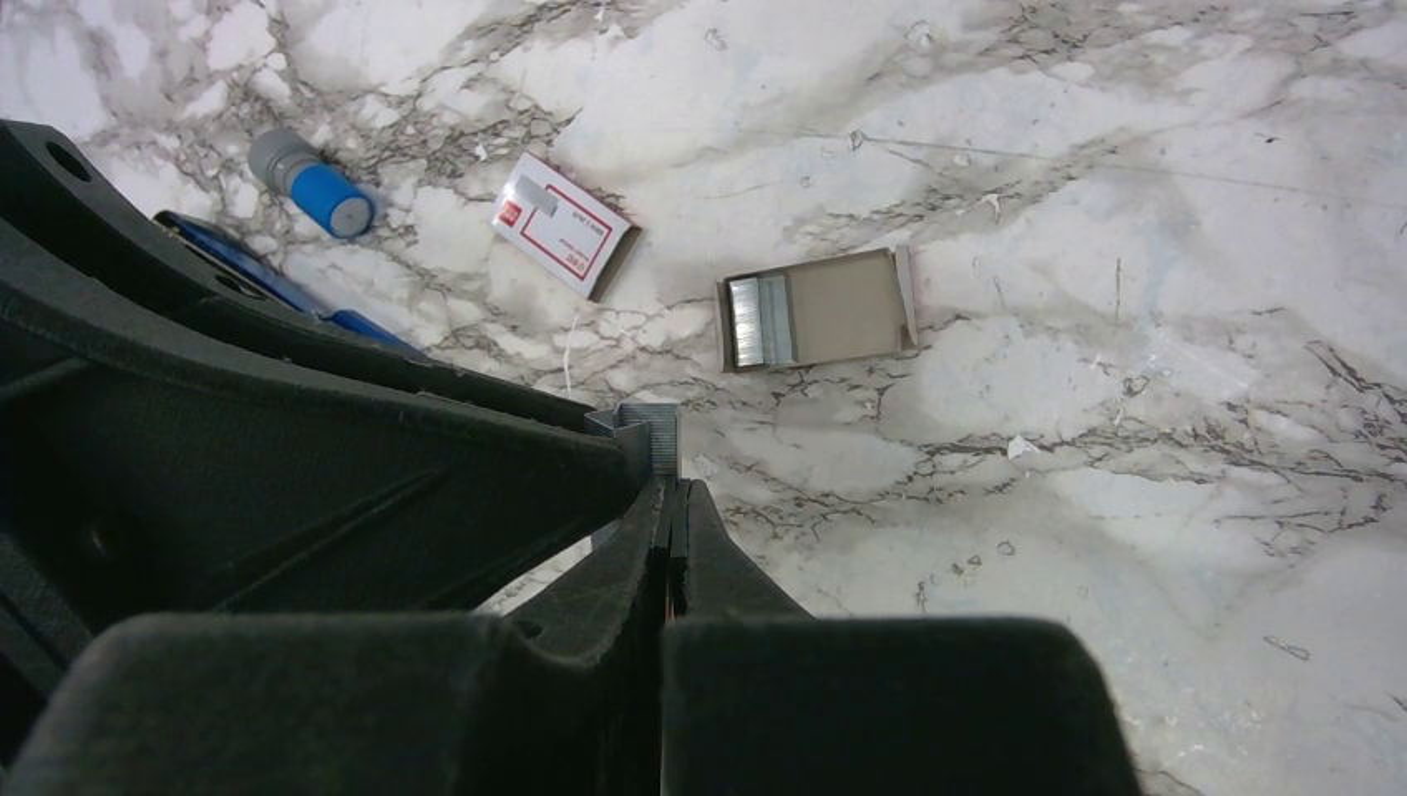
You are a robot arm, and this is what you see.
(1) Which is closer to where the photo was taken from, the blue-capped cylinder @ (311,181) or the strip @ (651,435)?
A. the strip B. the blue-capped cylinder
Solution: A. the strip
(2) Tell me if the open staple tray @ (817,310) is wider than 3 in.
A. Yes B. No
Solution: B. No
